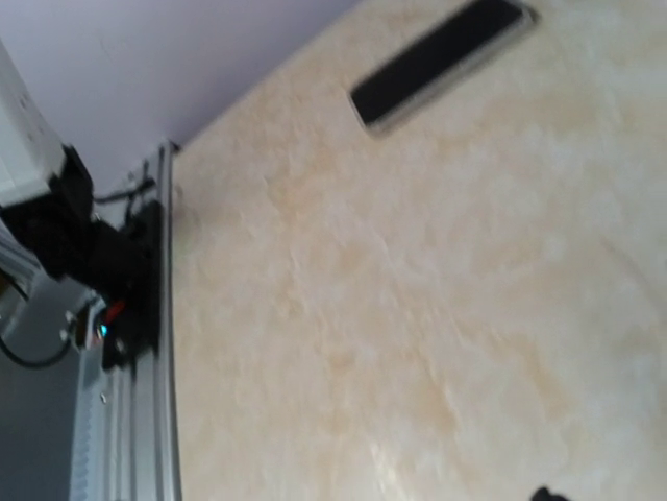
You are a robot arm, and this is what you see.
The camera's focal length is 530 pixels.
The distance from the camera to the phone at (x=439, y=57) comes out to 38.5 centimetres.
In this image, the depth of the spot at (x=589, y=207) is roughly 25.9 centimetres.
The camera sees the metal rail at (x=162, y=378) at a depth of 40.2 centimetres.
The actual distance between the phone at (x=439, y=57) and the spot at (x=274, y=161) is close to 17.0 centimetres.
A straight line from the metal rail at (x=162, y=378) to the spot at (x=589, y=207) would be 32.6 centimetres long.
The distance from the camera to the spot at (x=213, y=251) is 45.3 centimetres.
